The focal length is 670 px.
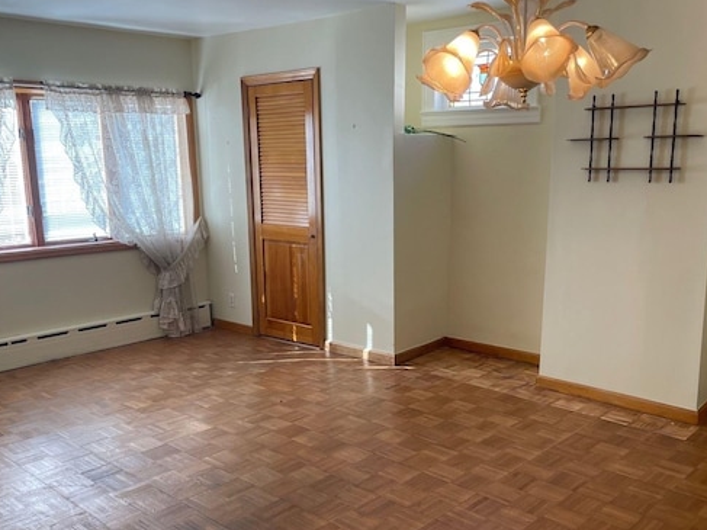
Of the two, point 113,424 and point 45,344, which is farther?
point 45,344

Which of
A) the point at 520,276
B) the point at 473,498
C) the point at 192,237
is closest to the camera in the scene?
the point at 473,498

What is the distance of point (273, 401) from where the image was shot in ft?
13.3

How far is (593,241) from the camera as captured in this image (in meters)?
3.86

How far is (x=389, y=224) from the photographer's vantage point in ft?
15.1

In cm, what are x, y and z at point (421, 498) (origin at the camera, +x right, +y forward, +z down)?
(30, 285, 102)

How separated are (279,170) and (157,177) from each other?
102cm

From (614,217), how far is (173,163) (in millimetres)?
3537

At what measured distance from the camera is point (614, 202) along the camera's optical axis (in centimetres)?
375

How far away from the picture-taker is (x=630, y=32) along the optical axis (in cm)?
358

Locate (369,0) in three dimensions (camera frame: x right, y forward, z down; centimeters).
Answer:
(10, 430, -167)

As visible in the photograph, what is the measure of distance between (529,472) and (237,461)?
4.62 feet

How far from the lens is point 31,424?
3.79 meters

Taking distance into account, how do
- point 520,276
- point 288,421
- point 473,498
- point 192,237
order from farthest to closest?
point 192,237, point 520,276, point 288,421, point 473,498

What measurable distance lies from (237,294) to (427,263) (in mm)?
1763

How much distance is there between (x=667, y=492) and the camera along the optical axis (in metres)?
2.86

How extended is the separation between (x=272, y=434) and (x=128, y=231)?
247 centimetres

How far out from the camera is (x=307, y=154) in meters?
5.03

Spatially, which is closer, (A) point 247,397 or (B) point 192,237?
(A) point 247,397

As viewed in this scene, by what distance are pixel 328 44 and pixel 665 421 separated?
3284 millimetres

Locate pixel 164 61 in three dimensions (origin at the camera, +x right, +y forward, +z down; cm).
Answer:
(-153, 550, -164)

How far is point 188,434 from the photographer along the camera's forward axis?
3.58 metres

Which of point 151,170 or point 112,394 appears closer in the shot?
point 112,394
